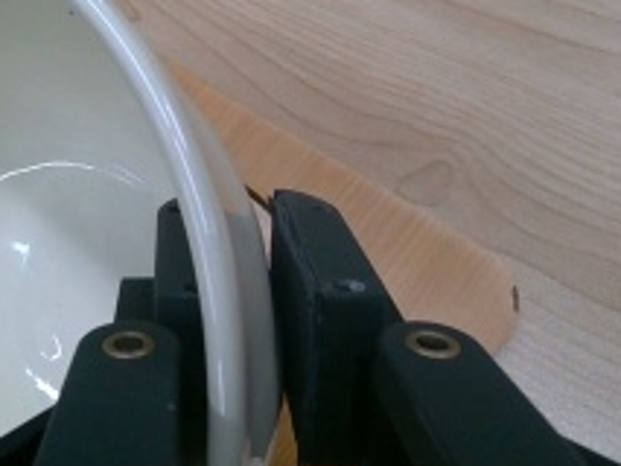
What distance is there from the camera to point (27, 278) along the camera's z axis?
0.160 m

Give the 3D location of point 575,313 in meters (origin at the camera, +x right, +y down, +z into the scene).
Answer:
(0.056, 0.017, 0.152)

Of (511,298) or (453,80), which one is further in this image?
(453,80)

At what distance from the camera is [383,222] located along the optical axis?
0.517 ft

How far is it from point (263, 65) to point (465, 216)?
0.070 m

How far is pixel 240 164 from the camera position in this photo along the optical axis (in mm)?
167

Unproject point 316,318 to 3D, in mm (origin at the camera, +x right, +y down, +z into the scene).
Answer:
(0, 10, 77)

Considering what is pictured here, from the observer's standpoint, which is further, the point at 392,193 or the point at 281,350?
the point at 392,193

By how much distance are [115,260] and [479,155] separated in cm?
9.6

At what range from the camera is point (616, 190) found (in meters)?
0.163

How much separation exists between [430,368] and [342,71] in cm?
12.5

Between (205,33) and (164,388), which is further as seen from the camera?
(205,33)

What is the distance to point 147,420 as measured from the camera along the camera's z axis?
0.196 ft

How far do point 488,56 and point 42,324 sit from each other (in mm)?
139

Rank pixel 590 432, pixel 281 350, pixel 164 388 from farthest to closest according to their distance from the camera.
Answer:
pixel 590 432
pixel 281 350
pixel 164 388

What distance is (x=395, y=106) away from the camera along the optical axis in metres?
0.175

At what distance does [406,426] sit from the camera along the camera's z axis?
0.067m

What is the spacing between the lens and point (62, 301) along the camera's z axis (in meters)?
0.158

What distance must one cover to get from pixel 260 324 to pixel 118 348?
0.066 feet

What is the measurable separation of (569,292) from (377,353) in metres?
0.092

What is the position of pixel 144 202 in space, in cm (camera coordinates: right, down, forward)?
(-4.3, -0.8, 15.9)

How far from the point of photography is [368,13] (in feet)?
0.618

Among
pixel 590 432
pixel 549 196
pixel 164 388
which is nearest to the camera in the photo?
pixel 164 388
